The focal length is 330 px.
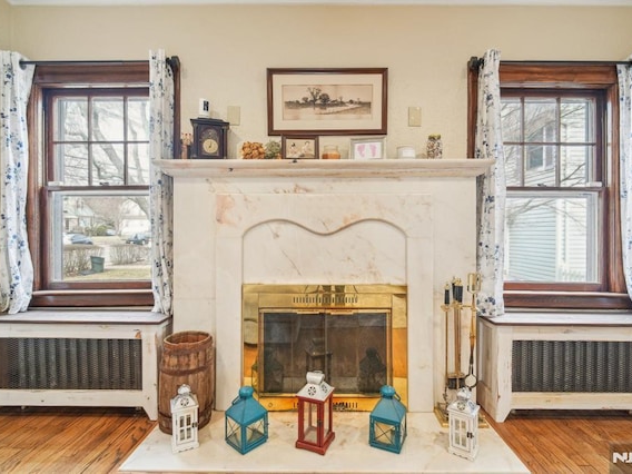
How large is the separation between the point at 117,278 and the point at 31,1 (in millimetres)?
1954

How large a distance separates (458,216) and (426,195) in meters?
0.24

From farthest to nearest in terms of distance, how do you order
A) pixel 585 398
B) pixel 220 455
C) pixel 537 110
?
pixel 537 110 → pixel 585 398 → pixel 220 455

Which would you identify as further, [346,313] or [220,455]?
[346,313]

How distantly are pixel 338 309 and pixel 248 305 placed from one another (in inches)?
21.4

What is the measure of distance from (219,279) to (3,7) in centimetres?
236

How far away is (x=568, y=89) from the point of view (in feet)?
7.51

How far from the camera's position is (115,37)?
7.53ft

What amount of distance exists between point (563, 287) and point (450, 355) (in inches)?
40.7

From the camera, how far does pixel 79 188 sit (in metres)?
2.38

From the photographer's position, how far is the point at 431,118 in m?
2.22

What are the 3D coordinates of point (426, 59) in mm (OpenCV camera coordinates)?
(743, -1188, 2215)

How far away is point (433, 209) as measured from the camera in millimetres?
1980

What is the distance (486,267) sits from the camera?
208cm

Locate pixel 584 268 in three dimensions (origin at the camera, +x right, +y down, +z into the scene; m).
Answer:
(1.91, 0.23, 2.32)

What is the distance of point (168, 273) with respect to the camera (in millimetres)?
2168

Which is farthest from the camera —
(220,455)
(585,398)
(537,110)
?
(537,110)

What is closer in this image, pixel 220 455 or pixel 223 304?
pixel 220 455

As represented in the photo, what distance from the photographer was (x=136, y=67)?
2266mm

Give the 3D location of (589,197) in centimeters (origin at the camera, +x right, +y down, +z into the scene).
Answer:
(194, -28, 231)

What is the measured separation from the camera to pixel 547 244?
234 cm

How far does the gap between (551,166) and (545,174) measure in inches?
2.7
